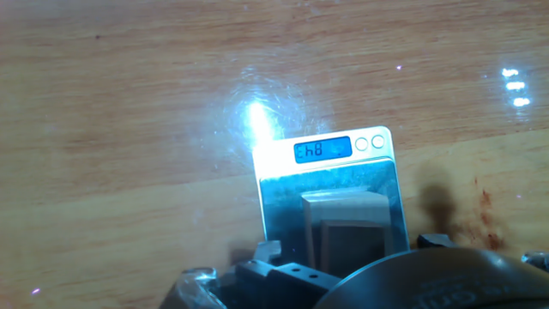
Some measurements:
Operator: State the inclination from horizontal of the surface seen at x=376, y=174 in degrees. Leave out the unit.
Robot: 3
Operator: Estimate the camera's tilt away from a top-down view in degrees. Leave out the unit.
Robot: 3
